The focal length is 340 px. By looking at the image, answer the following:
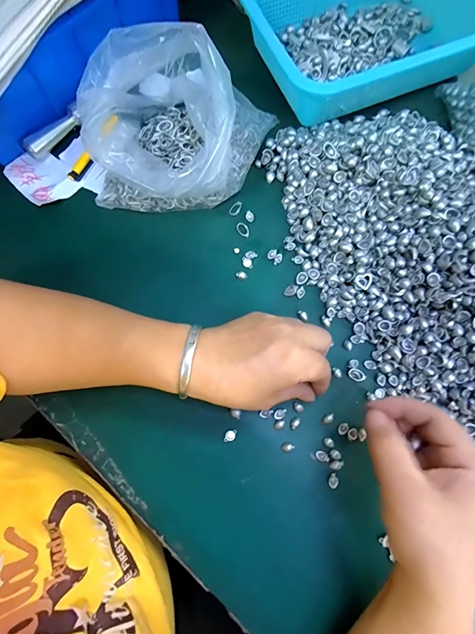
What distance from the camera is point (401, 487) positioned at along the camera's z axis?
0.198 metres

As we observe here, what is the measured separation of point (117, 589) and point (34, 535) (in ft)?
0.273

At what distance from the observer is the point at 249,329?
249 mm

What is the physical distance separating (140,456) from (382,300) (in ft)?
0.826

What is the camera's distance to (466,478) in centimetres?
19.2

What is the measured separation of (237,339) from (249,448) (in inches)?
4.06

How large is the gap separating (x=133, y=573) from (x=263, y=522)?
0.331 feet

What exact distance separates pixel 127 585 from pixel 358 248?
32.0 cm

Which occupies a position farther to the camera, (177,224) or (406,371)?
(177,224)

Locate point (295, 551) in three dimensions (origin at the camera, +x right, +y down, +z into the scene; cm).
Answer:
(4.6, 18.4, 26.5)

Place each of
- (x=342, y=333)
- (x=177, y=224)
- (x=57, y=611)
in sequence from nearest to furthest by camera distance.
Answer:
(x=57, y=611) → (x=342, y=333) → (x=177, y=224)

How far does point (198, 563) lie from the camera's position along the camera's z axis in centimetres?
26.2

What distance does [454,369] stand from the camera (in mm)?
283

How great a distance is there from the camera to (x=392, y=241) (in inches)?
12.00

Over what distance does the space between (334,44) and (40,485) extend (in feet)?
1.670

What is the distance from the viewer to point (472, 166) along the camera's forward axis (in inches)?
12.60

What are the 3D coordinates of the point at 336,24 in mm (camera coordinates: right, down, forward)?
(116, -342, 394)

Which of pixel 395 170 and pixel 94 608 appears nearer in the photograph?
pixel 94 608

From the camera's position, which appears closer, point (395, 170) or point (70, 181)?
point (395, 170)

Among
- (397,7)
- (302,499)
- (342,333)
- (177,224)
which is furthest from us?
(397,7)

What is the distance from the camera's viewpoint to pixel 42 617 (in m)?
0.181

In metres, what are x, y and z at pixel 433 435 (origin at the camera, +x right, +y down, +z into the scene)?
(0.123, 0.075, 0.212)

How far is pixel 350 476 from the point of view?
27.5cm
